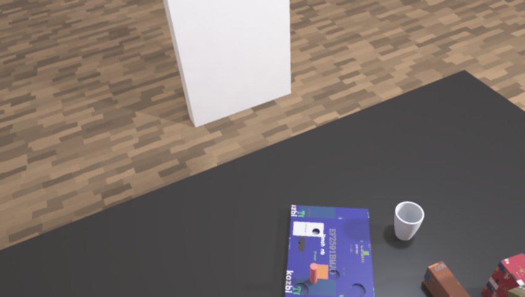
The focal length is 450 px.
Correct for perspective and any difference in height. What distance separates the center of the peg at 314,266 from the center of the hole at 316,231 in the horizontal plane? 0.103 m
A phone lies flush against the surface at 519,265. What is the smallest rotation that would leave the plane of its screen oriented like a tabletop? 0°
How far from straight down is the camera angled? 45°
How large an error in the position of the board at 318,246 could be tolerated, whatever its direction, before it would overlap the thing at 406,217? 0.046 m
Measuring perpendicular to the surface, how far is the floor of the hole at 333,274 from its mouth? 0.004 m
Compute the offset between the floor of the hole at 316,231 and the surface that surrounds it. 0.011 m
